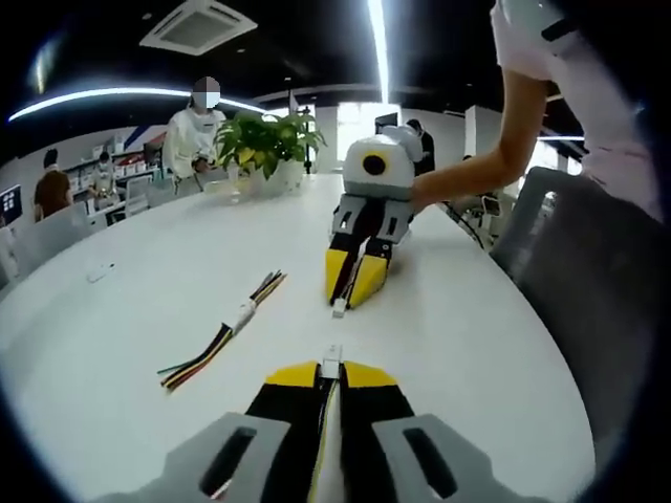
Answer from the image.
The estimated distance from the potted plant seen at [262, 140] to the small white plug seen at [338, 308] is 0.619 m.
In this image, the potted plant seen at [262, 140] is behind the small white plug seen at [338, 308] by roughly 0.410 m.
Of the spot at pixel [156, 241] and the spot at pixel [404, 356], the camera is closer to the spot at pixel [404, 356].
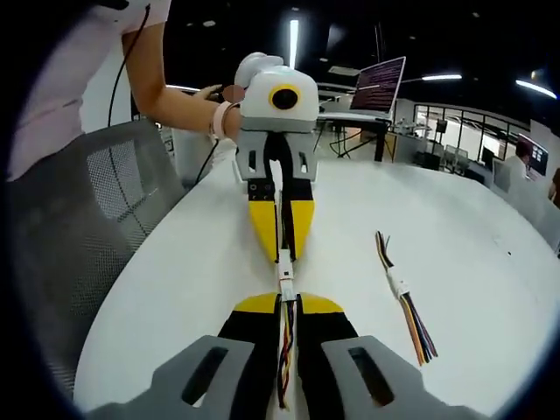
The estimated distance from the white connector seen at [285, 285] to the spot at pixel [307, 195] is 0.078 m.
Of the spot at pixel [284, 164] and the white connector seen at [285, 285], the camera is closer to the white connector seen at [285, 285].
